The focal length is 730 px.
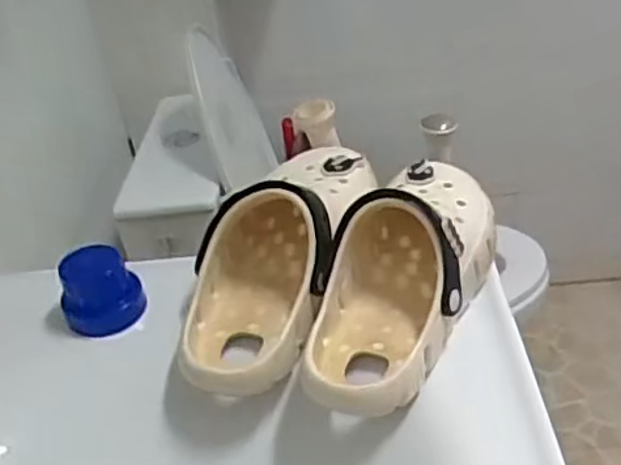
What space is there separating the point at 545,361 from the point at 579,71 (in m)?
0.681

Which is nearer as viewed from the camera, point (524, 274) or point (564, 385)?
point (524, 274)

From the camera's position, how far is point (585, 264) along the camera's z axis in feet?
6.019

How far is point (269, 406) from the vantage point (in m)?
0.536

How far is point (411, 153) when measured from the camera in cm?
188.9

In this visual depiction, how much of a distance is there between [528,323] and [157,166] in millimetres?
1092

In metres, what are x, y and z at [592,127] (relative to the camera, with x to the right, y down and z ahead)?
(0.605, -0.225, 1.531)

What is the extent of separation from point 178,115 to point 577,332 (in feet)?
3.555

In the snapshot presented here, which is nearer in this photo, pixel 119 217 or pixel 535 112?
pixel 119 217

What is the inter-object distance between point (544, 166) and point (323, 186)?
1142 mm

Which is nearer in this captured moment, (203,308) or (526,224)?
(203,308)

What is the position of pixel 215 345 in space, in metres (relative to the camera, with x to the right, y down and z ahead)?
(-0.071, 0.086, 0.559)

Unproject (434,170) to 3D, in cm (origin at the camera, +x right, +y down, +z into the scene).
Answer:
(10.4, -5.1, 60.4)

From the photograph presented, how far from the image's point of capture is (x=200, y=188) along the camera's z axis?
1037mm

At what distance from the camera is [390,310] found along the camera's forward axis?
0.546 metres

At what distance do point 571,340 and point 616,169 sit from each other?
426 millimetres

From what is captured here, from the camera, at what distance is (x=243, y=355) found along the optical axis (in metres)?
0.558

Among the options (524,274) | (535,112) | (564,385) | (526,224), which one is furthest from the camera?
(526,224)

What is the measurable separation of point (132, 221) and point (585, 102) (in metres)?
0.934

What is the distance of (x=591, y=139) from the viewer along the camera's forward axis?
1559mm

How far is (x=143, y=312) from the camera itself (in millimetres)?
614

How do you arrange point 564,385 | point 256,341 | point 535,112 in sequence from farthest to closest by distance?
point 564,385 > point 535,112 > point 256,341

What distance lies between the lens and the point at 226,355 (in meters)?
0.558
